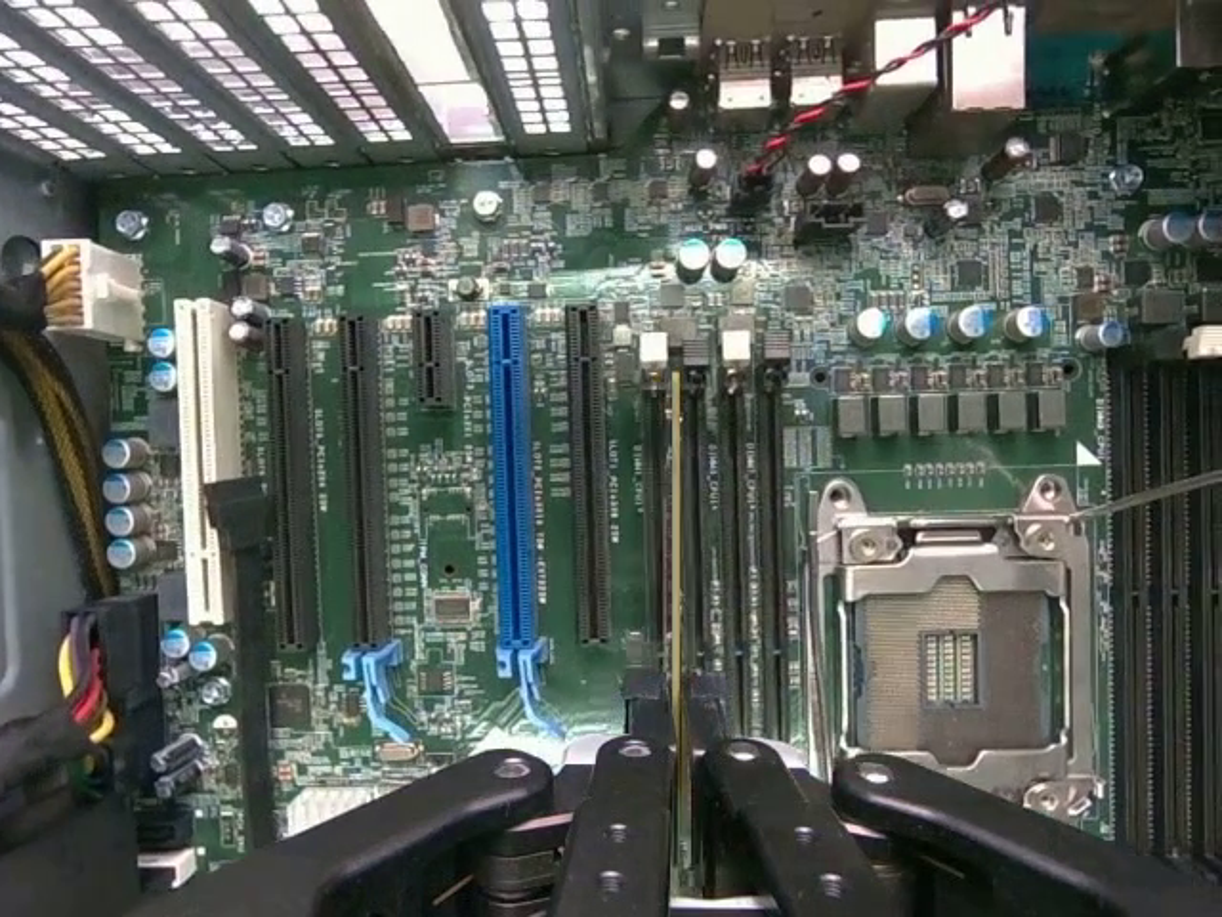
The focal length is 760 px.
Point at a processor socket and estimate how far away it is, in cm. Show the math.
Pixel: (951, 621)
Edge pixels: (806, 652), (1093, 647)
Apparent size = √((1093 − 806)² + (652 − 647)²) = 287 px
Real size ≈ 7.9 cm
Distance from the camera = focal length × real size ÷ apparent size = 760 × 7.9 ÷ 287 = 20.9 cm
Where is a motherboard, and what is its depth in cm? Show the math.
Pixel: (579, 421)
Edge pixels: (116, 503), (1106, 471)
Apparent size = √((1106 − 116)² + (503 − 471)²) = 991 px
Real size ≈ 27.3 cm
Distance from the camera = focal length × real size ÷ apparent size = 760 × 27.3 ÷ 991 = 20.9 cm
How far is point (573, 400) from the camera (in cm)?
20.0
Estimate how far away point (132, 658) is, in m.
0.199
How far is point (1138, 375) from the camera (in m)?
0.198
